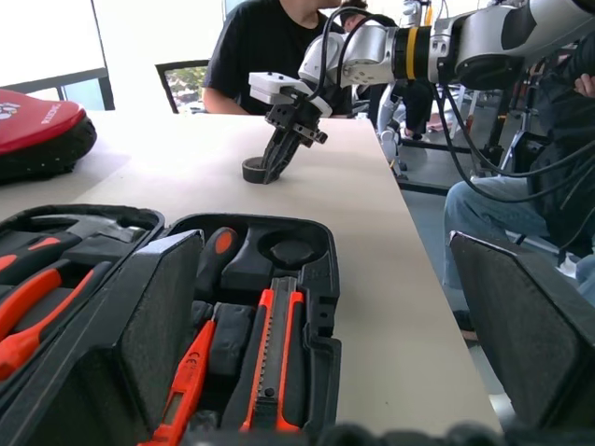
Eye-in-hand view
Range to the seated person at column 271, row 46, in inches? 37.3
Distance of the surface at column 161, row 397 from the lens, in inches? 2.9
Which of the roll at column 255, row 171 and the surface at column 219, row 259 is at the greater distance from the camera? roll at column 255, row 171
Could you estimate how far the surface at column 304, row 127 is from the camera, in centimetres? 44.8
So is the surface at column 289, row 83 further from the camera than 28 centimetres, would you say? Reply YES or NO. YES
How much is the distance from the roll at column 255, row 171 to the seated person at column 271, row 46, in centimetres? 61.7
